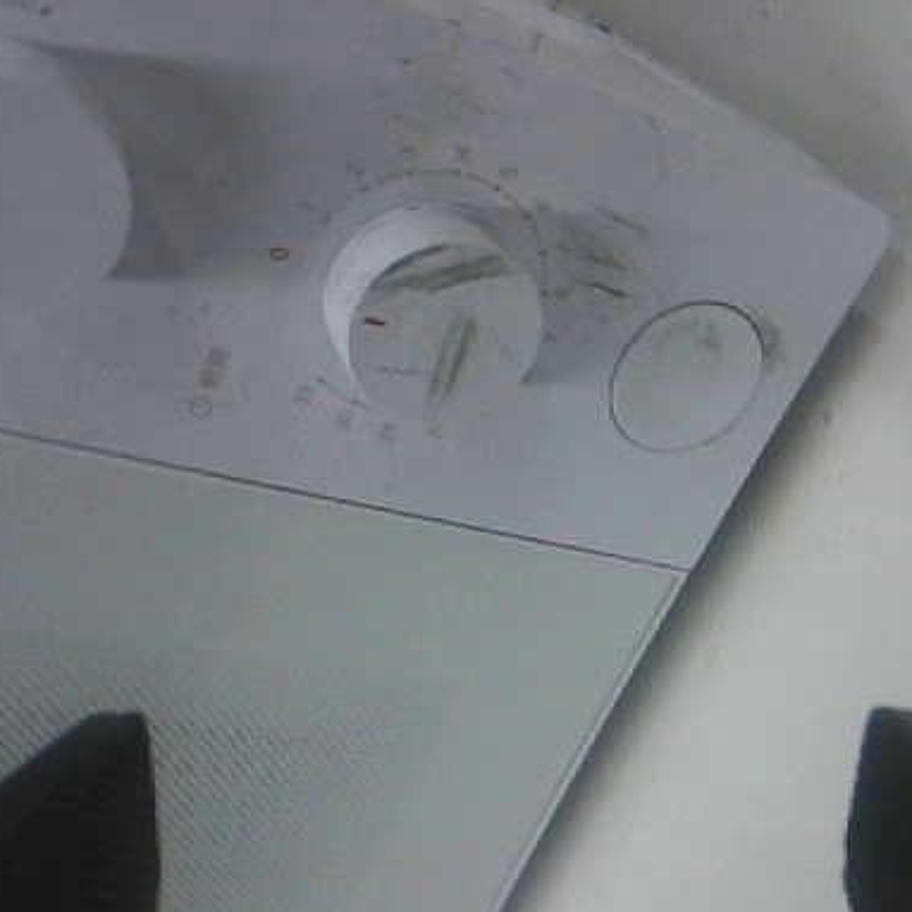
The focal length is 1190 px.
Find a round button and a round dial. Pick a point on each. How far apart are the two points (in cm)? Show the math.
Round button: at (686, 378), depth: about 24.9 cm
Round dial: at (433, 309), depth: about 20.3 cm
Offset across the image: about 5.1 cm
Depth offset = 24.9 - 20.3 = 4.6 cm
Distance = sqrt(offset across the image^2 + depth offset^2) = sqrt(5.1^2 + 4.6^2) = 6.9 cm
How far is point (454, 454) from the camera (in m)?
0.24
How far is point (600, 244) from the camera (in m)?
0.23
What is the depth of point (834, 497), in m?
0.27
